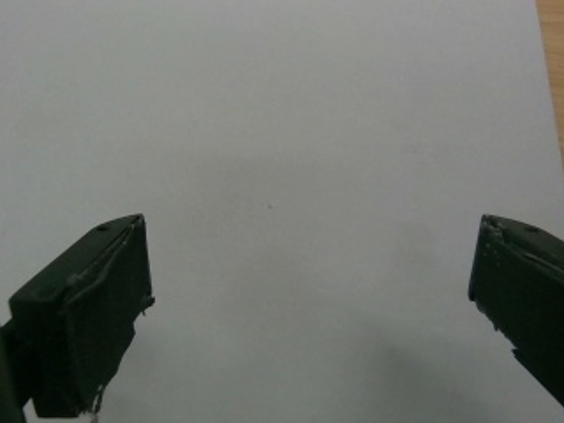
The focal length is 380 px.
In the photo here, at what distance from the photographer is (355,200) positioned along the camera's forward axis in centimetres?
16.6

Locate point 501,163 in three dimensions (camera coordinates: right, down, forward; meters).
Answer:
(0.103, -0.023, 0.180)

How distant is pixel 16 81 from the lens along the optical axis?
20.4 cm

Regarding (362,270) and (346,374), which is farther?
(362,270)

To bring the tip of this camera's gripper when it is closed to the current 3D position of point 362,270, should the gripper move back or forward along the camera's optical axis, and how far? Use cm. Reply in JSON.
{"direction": "forward", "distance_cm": 3.5}

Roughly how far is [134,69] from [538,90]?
22.4 centimetres

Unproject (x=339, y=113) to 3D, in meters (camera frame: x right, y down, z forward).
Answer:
(0.029, -0.050, 0.195)

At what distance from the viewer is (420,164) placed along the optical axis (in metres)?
0.178

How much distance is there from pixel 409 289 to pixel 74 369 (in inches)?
4.53

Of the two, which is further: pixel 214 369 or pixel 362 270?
pixel 362 270

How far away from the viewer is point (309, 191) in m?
0.167

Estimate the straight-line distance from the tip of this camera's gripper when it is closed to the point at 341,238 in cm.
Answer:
4.6

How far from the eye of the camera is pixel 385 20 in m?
0.246

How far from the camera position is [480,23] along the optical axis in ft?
0.815

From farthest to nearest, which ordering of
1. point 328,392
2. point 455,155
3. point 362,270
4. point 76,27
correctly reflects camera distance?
point 76,27 > point 455,155 > point 362,270 > point 328,392

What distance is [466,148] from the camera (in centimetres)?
18.4

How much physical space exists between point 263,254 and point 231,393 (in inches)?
1.99

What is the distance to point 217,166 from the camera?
17.3 cm

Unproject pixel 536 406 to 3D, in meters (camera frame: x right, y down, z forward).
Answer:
(0.082, 0.063, 0.124)

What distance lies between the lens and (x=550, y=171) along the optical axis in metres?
0.179

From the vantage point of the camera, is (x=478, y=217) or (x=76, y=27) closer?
(x=478, y=217)

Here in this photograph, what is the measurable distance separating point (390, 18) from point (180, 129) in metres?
0.159

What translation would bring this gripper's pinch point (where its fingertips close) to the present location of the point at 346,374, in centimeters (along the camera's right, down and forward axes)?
(1.4, 4.7, 1.4)

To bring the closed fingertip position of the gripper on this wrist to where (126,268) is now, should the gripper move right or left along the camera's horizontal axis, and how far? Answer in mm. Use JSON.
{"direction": "left", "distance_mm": 41}

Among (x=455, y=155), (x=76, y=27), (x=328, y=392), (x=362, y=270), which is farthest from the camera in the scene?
(x=76, y=27)

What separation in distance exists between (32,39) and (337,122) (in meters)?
0.189
